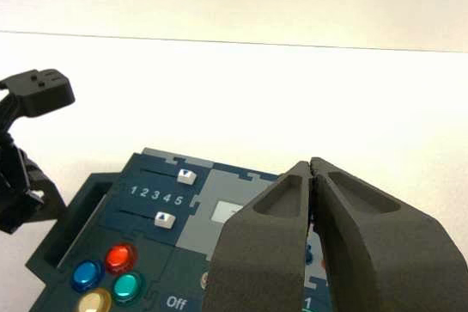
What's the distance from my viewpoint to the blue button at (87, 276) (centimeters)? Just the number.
36.1
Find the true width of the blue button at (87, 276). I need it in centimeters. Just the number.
2.9
